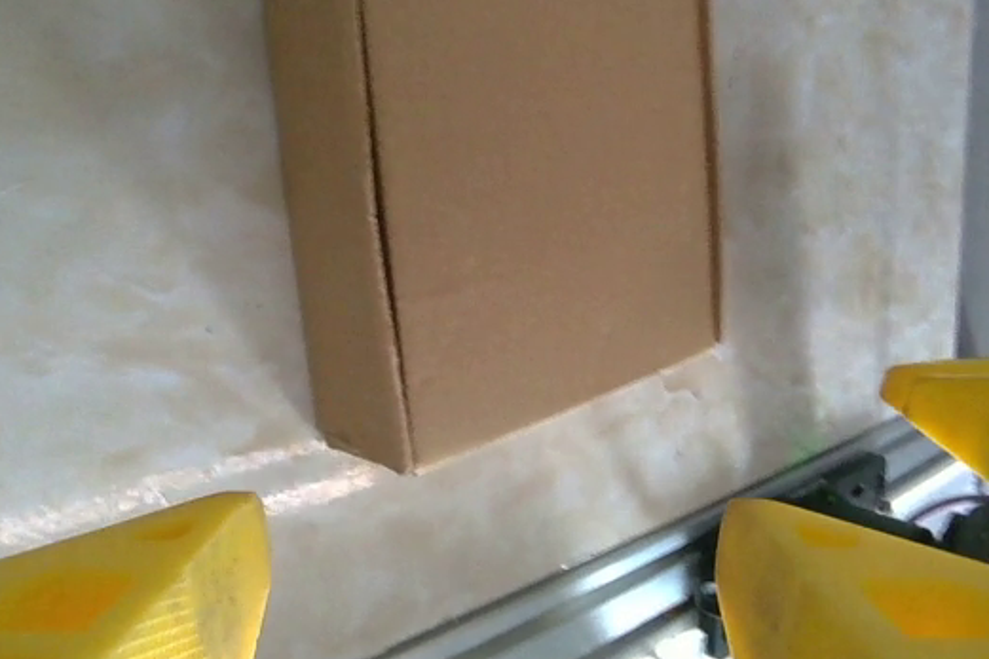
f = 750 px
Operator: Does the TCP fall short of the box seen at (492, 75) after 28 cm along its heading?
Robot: No
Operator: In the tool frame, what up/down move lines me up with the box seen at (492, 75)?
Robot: Up 2.6 cm
